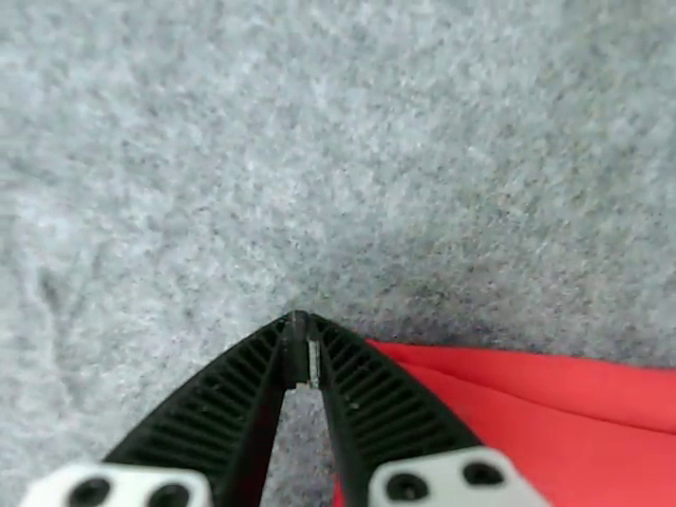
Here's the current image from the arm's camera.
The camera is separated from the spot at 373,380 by 4 in.
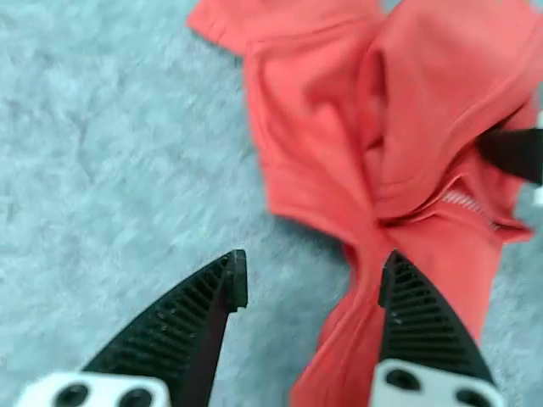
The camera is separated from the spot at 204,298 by 4 in.
